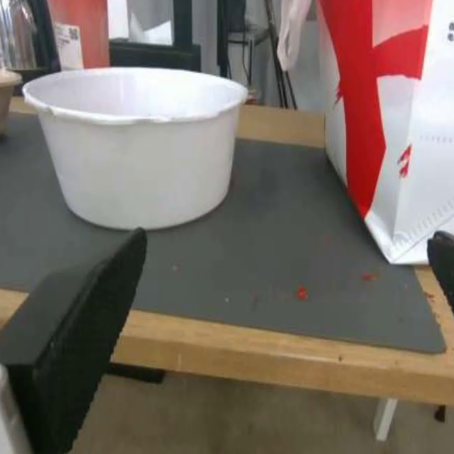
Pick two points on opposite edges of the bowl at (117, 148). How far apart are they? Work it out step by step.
Physical span ≈ 17.7 cm
Endpoints: (48, 148), (233, 148)
Span in the image = 233 - 48 = 185 px
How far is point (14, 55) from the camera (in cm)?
71.9
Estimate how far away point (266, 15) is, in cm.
236.9
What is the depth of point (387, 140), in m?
0.31
